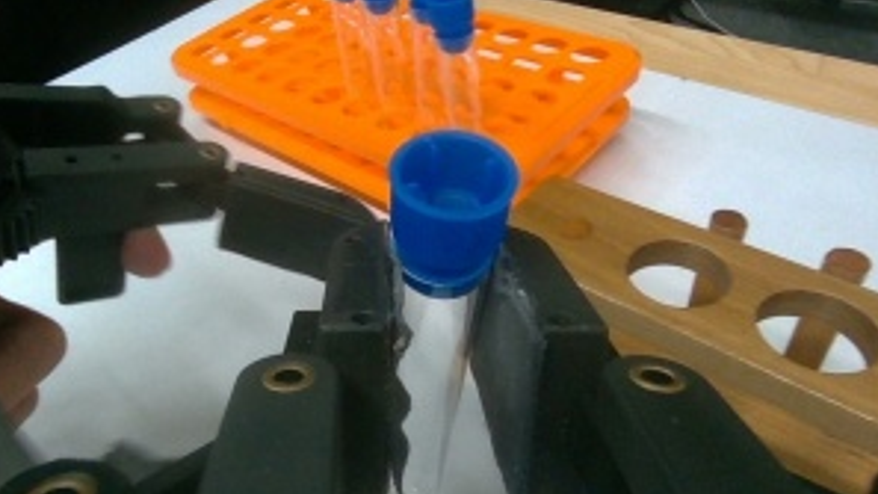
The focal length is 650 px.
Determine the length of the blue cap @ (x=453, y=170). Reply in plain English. close to 20 mm
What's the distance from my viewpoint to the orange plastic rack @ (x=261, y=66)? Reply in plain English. Around 356 mm.
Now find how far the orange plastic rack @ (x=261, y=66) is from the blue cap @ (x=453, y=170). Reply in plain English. Best guess: 305 mm.
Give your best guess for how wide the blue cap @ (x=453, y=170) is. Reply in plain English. The blue cap @ (x=453, y=170): about 13 mm.
